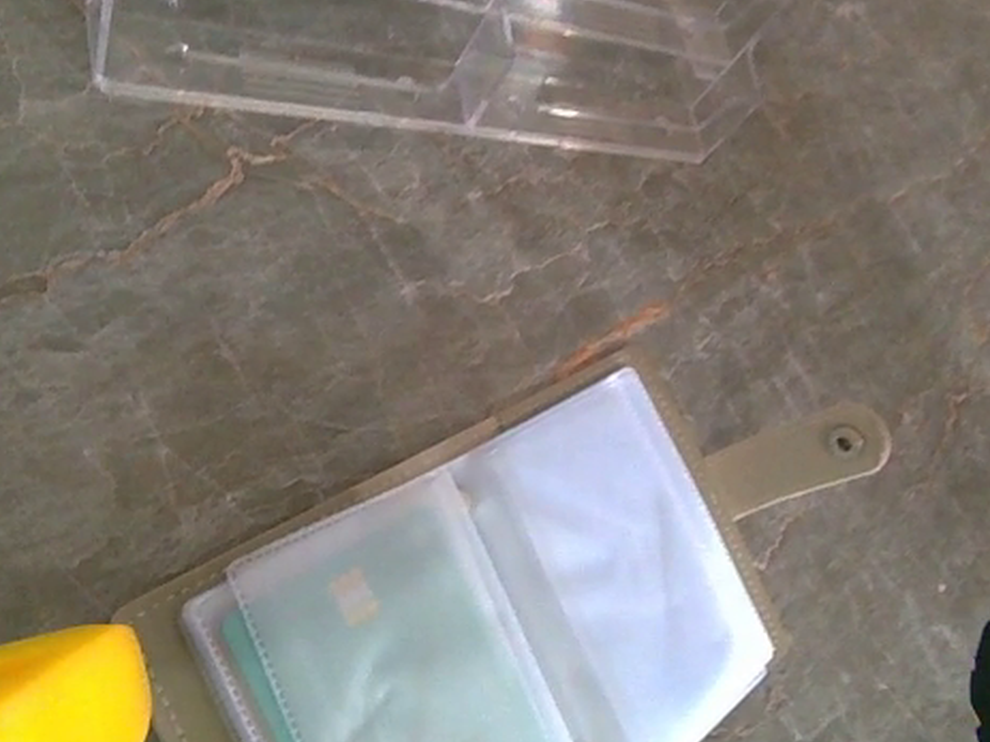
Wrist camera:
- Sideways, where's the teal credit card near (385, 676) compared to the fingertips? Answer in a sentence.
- Lining my fingers up with the teal credit card near (385, 676) takes a sideways move of 3.6cm to the left.
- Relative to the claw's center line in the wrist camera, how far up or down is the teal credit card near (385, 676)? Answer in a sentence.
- From the hand camera's perspective, the teal credit card near (385, 676) is offset from the gripper centerline by 7.1cm down.
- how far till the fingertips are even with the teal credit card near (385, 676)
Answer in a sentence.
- Ignoring sideways offset, the teal credit card near (385, 676) is ahead of the fingertips along the tool axis by 6.4cm.
